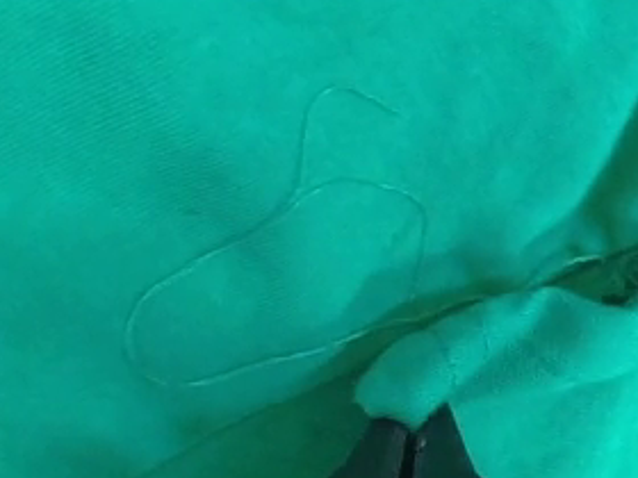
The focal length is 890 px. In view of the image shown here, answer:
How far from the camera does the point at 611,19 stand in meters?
0.138

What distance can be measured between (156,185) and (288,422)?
4.6 cm

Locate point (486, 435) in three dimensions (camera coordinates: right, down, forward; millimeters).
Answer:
(30, 36, 159)

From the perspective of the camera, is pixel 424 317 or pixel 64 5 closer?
pixel 64 5

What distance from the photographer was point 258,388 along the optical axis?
0.146 meters

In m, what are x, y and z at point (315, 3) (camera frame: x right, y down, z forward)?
(0.000, -0.033, 0.130)

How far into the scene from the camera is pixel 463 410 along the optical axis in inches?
6.00

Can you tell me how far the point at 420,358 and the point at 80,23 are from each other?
7.0cm

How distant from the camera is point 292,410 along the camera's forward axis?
0.492 ft

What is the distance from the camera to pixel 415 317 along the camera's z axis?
149mm

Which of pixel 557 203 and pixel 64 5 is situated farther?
pixel 557 203

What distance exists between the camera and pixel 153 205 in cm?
13.3

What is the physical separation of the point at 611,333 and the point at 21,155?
0.098m

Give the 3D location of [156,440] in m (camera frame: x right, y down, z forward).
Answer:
(-0.026, 0.032, 0.146)

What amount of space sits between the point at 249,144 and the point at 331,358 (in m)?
0.038

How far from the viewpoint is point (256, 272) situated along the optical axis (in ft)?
0.456

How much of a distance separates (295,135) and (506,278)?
4.4 cm

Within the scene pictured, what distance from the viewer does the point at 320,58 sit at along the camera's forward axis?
0.133m

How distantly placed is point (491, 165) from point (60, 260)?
66mm

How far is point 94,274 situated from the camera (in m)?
0.135
